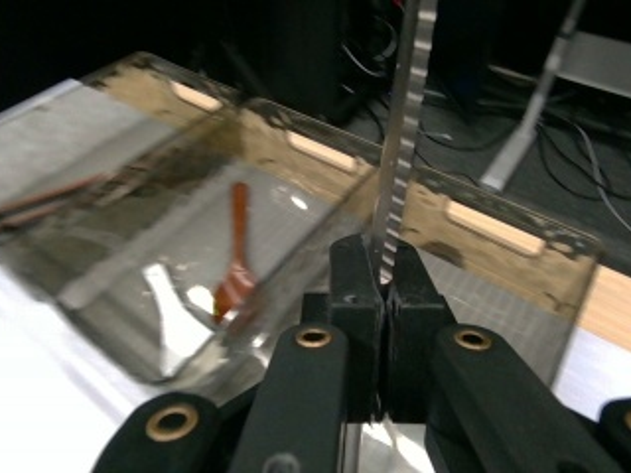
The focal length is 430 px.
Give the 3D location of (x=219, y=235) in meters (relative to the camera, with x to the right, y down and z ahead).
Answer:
(-0.090, -0.001, 0.408)

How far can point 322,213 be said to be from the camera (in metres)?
0.426

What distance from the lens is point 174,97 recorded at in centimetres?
55.1

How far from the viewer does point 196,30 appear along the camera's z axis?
78.8 centimetres

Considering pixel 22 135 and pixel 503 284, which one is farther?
pixel 22 135

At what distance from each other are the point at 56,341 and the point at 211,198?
18.6 centimetres

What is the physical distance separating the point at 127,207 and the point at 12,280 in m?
0.117

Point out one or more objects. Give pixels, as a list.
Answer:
- knife (401, 127)

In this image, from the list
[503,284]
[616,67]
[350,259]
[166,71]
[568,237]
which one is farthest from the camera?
[616,67]

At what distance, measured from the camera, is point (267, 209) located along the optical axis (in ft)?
1.412

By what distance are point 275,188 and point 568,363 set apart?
1.005ft

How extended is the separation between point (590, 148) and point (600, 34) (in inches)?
19.55

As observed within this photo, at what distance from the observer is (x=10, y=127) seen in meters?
0.422

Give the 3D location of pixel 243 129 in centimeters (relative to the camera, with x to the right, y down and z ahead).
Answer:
(-7.5, -11.3, 45.2)

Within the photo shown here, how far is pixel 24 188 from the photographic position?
0.457 metres

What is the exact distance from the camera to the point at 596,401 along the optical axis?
0.969 feet

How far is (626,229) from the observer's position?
129.6 centimetres

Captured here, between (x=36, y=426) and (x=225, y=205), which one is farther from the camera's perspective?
(x=225, y=205)
